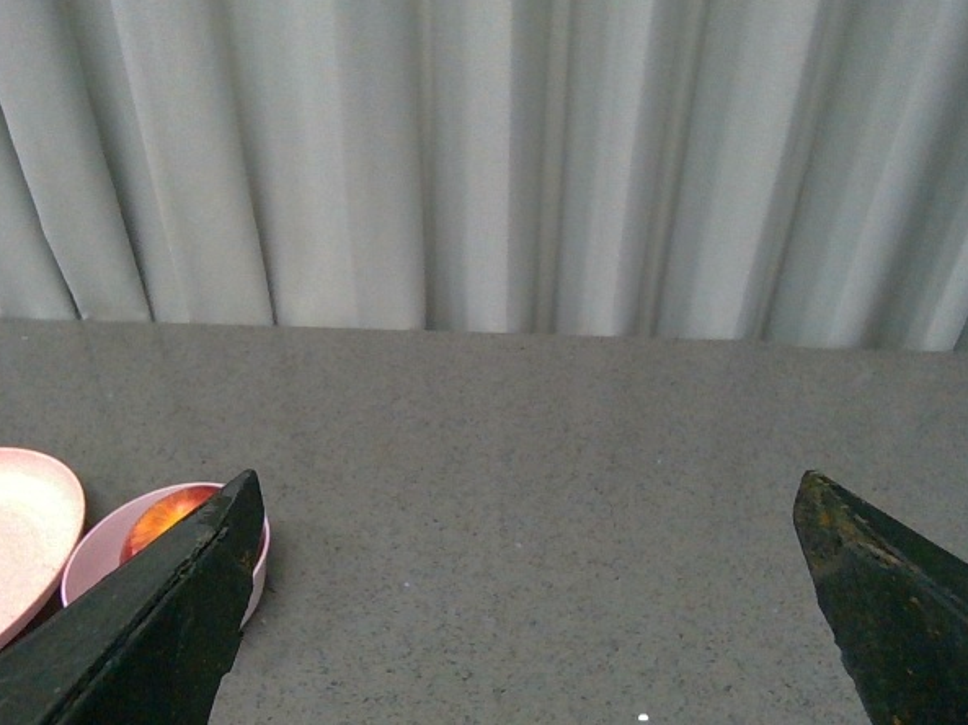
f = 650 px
Ignoring sideways offset, the bowl near (x=102, y=549) is ahead of the fingertips along the gripper's pointing direction by 21.4 cm.
Relative to the jaws, the side-to-side position of the bowl near (x=102, y=549) is 23.9 cm left.
